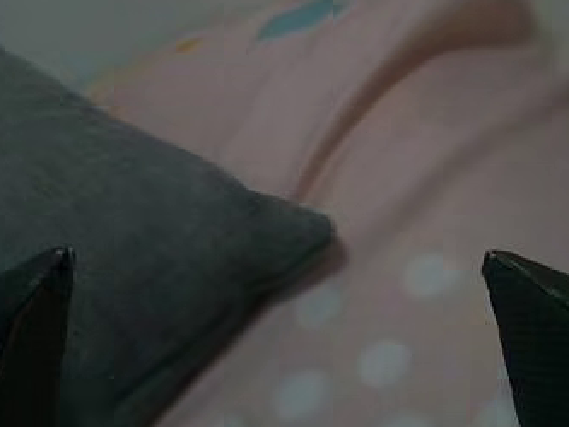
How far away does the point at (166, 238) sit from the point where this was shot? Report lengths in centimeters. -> 20.3
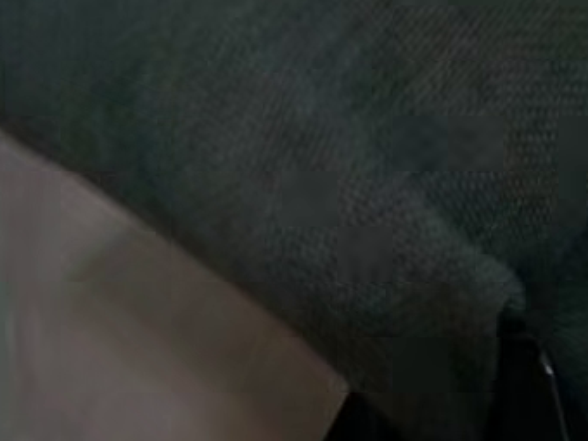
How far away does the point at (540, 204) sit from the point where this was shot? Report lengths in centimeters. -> 8.1
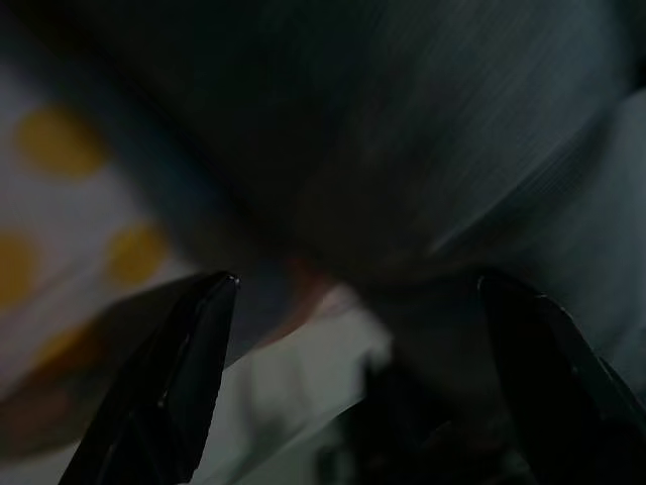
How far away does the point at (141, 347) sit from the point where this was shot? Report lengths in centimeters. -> 7.8
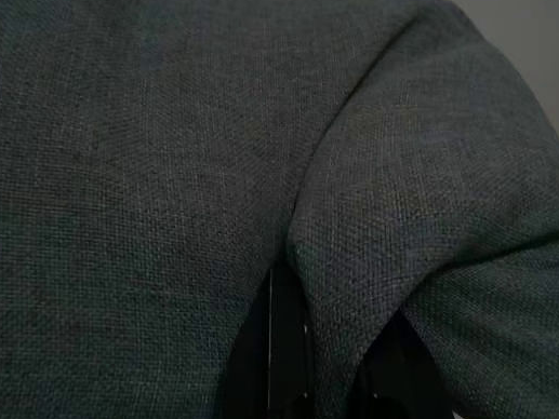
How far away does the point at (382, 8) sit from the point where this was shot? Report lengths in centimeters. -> 13.1
